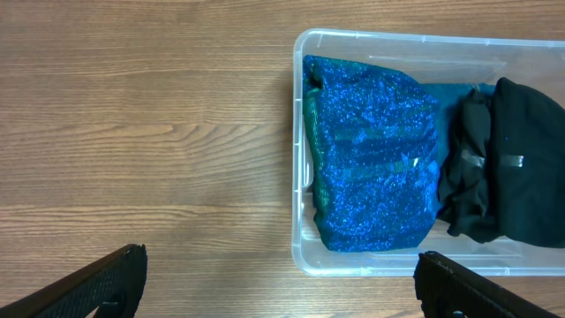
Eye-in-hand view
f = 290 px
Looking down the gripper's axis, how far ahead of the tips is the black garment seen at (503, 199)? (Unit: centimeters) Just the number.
21.3
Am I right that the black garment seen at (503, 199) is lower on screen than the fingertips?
no
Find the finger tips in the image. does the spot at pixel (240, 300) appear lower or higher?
lower
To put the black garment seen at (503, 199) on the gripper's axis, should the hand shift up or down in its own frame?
down
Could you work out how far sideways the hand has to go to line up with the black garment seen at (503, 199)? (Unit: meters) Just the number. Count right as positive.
0.262
